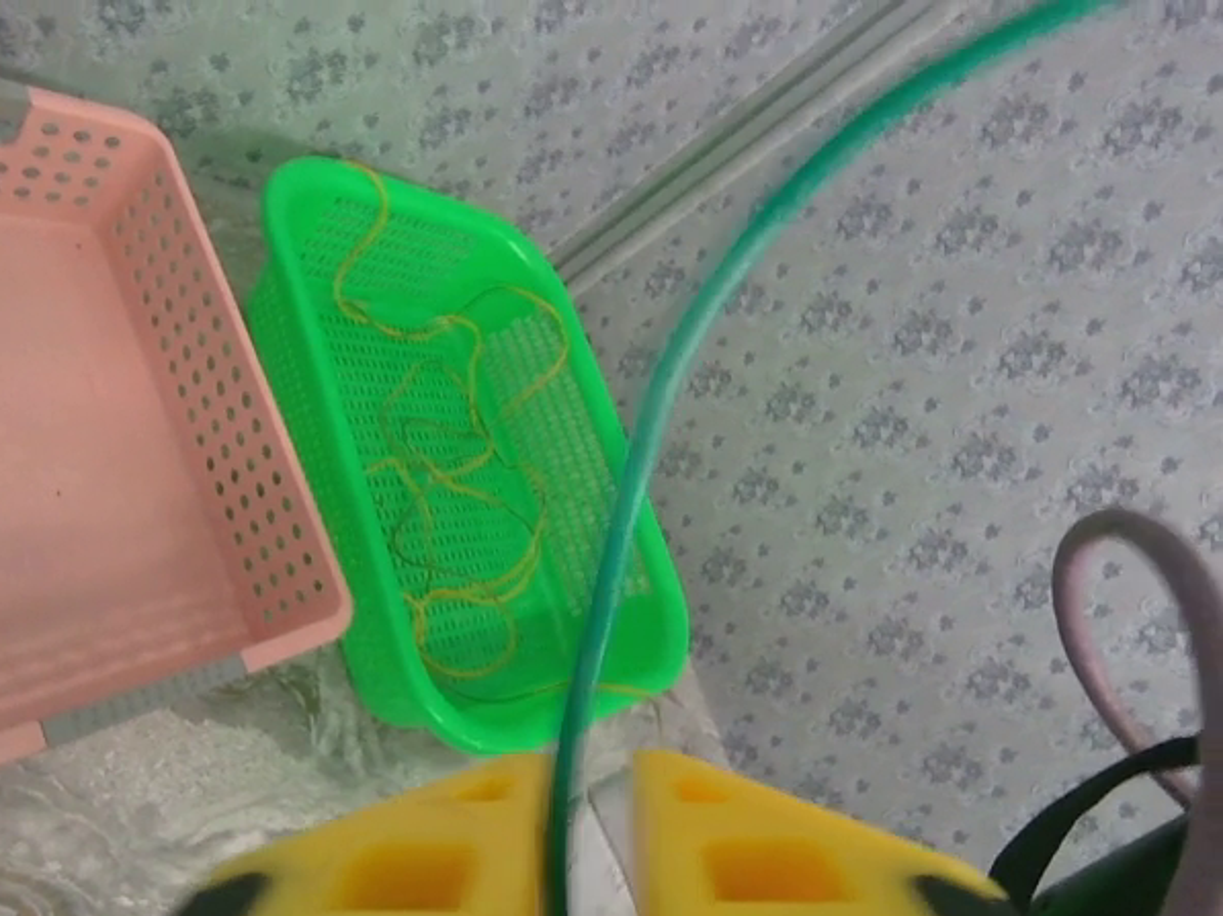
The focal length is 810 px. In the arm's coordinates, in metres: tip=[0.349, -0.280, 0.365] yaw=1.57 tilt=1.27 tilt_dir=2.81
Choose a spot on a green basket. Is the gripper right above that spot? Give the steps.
Green basket: pixel (302, 306)
Spot straight below the gripper: below the image
Offset right in the image ≈ 0.022 m
Offset up in the image ≈ 0.318 m
Image right, in the arm's axes = (cos(yaw), sin(yaw)) = (cos(1.57), sin(1.57)) = (0.001, 1.000)
Image up, in the arm's axes = (-sin(yaw), cos(yaw)) = (-1.000, 0.001)
Move = offset right · image right + offset up · image up = 0.022 · (0.001, 1.000) + 0.318 · (-1.000, 0.001) = (-0.318, 0.022) m
Target = tip + move = (0.349, -0.280) + (-0.318, 0.022) = (0.031, -0.258) m
Length of the move = √((-0.318)² + 0.022²) = 0.319 m
Lined up (within 0.02 m)? 0.319 ≥ 0.02, so no
